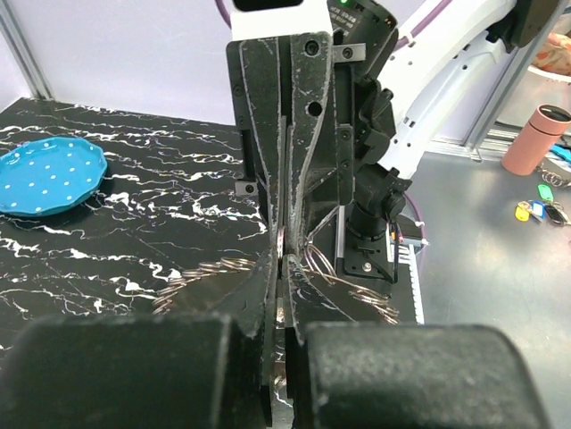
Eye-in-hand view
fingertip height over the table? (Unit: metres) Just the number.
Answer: 0.334
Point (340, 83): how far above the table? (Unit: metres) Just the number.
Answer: 0.359
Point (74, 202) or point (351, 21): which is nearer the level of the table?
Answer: point (74, 202)
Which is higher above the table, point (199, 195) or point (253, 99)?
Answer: point (253, 99)
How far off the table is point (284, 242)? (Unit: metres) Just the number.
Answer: 0.337
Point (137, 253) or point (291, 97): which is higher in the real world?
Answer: point (291, 97)
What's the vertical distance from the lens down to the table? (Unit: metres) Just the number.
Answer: 0.458
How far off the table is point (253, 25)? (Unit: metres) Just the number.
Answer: 0.382
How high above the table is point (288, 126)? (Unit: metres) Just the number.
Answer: 0.355
